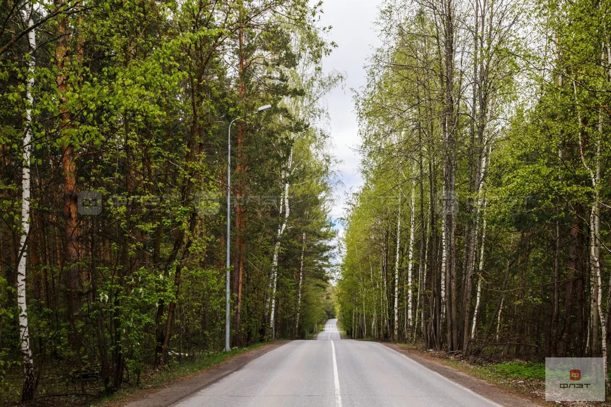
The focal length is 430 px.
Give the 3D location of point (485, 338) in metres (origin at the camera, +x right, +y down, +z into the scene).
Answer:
(7.95, 5.95, 18.92)

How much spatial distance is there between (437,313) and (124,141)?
1517 cm

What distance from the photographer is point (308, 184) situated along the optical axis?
2816 cm

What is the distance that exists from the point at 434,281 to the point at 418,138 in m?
7.10

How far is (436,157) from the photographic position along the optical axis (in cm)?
2094

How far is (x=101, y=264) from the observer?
9812 mm

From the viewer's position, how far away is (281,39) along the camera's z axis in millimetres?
18516

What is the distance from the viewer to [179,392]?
363 inches

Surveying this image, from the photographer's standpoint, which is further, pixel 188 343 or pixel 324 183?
pixel 324 183

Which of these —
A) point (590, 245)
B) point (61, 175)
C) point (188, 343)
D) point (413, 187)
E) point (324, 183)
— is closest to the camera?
point (61, 175)

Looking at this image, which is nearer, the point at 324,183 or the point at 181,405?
the point at 181,405

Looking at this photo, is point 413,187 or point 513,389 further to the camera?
point 413,187

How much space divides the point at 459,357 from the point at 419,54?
1315cm

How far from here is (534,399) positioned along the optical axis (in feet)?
29.7

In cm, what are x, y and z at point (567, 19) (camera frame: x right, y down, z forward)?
(641, -450, 1049)

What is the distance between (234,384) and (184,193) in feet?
16.7

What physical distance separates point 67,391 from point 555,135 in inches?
534

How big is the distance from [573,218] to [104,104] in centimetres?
1298

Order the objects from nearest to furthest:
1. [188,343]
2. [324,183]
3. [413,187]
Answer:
[188,343]
[413,187]
[324,183]

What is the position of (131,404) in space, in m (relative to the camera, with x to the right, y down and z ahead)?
(-3.31, 3.82, 8.18)

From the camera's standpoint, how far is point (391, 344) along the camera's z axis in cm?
2716

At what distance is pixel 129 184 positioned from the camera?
12.3m

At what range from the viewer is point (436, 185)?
21062 millimetres
